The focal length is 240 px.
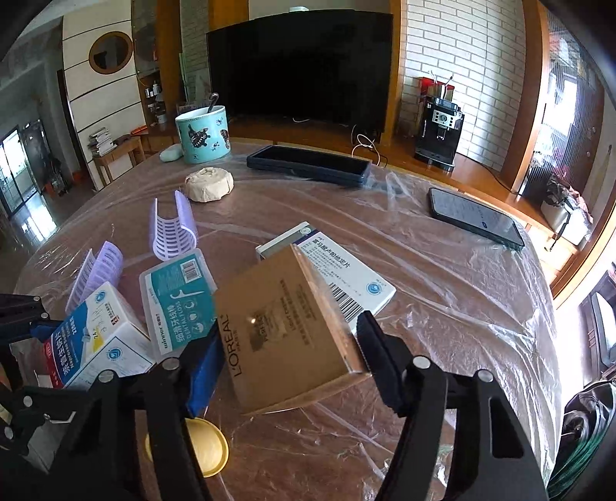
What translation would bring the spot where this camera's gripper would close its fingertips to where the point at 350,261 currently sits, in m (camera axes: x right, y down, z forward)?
(0.037, -0.035, 0.035)

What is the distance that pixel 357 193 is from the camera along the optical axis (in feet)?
0.84

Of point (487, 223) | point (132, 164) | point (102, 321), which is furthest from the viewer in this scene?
point (132, 164)

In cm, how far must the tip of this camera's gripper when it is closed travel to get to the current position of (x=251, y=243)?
9.8

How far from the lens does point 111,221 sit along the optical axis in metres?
0.24

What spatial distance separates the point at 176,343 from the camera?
0.374ft

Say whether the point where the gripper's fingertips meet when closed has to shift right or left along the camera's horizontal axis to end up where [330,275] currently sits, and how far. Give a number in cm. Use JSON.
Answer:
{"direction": "right", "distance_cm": 2.1}

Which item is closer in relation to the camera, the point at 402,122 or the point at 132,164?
the point at 402,122

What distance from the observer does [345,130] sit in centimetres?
126.7

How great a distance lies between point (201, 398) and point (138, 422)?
9.2 centimetres

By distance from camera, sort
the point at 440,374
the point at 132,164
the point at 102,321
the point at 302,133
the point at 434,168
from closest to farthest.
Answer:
the point at 440,374 < the point at 102,321 < the point at 434,168 < the point at 302,133 < the point at 132,164

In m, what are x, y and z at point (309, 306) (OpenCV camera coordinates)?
(0.004, 0.016, 0.080)

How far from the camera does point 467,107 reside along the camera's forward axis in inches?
38.18

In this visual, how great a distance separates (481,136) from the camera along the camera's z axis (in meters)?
1.04

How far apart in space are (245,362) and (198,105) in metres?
2.18

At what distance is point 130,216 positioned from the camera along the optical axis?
0.24 metres

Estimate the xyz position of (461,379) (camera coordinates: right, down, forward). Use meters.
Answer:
(0.061, 0.044, 0.063)

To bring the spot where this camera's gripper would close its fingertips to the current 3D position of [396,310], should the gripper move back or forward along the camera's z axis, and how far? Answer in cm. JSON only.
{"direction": "forward", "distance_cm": 2.5}

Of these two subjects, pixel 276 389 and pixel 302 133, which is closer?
pixel 276 389

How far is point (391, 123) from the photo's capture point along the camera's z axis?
1.05 metres

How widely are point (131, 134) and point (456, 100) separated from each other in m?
2.96

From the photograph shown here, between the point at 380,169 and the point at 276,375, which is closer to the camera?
the point at 276,375

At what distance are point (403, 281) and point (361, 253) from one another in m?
0.04

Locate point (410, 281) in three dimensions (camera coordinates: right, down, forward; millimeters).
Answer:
(90, 18, 171)

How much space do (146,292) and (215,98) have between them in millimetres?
272

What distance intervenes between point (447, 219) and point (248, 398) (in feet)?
0.84

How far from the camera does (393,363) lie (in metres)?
0.07
